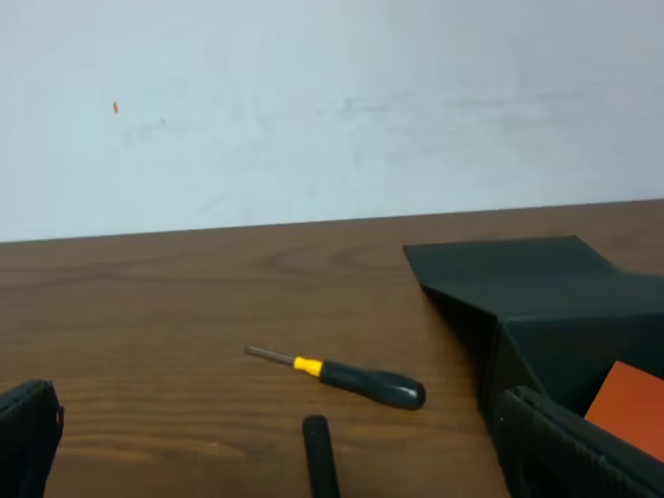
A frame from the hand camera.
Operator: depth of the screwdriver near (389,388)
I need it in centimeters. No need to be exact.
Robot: 32
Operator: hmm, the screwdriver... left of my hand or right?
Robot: right
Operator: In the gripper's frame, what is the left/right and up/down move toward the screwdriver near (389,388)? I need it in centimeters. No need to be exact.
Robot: 8 to the right, then 16 down
